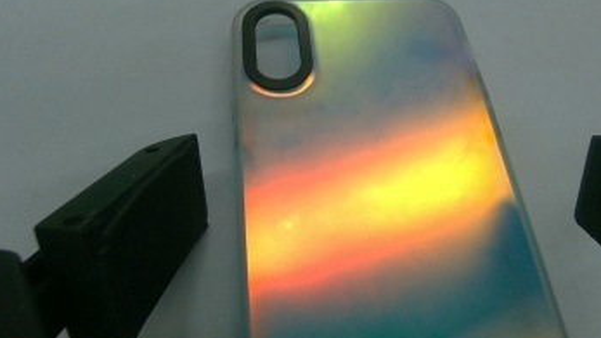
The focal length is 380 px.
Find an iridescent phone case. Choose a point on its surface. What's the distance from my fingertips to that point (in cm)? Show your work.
Where the fingertips would meet: pixel (383, 149), depth ≈ 11.2 cm
Iridescent phone case: pixel (381, 195), depth ≈ 10.2 cm
Forward = object depth − fingertip depth = 10.2 − 11.2 = -1.0 cm
Right of the fingertips ≈ -0.1 cm
Down from the fingertips ≈ 1.2 cm
Straight-line distance = √(forward² + right² + down²) = √((-1.0)² + (-0.1)² + 1.2²) = 1.6 cm
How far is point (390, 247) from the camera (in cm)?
9.6
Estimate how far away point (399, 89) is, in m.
0.116
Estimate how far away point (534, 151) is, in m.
0.122
